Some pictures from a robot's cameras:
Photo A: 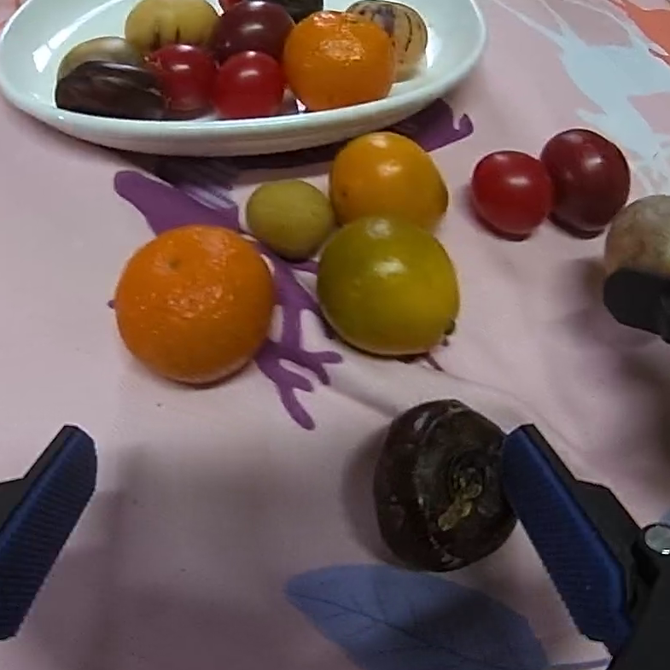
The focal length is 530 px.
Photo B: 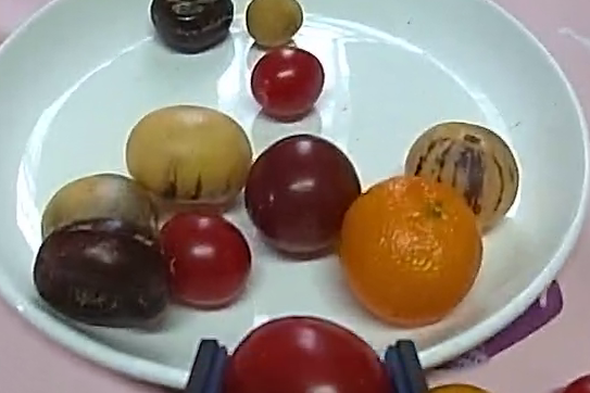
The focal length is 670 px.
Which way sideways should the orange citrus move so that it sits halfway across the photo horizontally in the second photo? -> Left
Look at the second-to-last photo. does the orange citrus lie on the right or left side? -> Left
